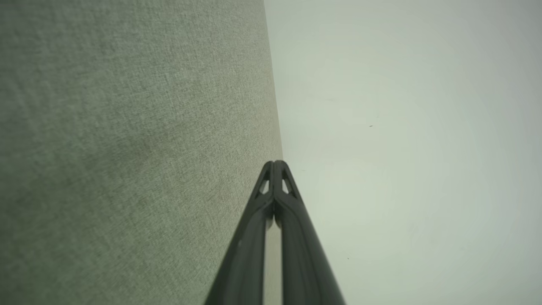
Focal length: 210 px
1. Does the surface at (x=440, y=74) sit beyond the 20 centimeters mark from the camera? Answer in JSON.
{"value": true}
